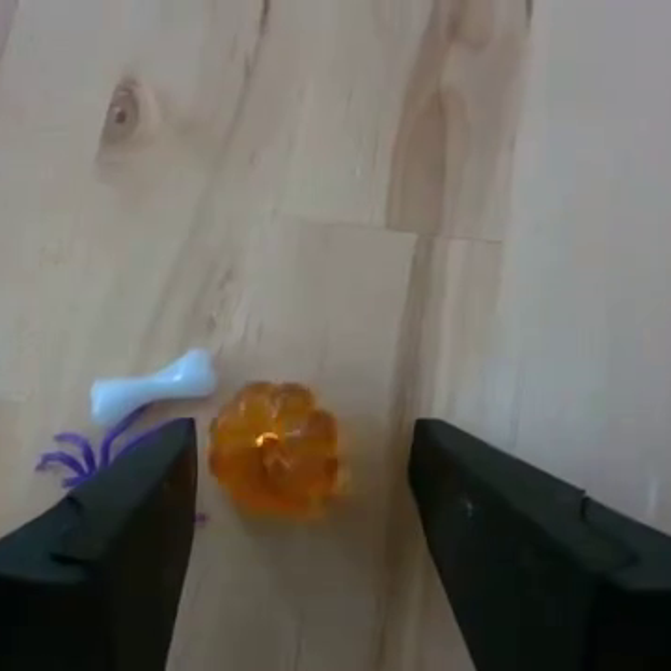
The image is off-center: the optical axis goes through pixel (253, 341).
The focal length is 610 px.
vector from the fingertips to the little orange pumpkin, camera axes (x right, y down, z forward), in mm?
-7, -3, -9

from the fingertips to the small purple plastic spider, what's the x, y, z offset in mm? axes are x right, y down, z forward.
-48, 4, 7

x, y, z in mm of the white bone relative to the camera (x right, y down, z forward)?
-13, 8, 114

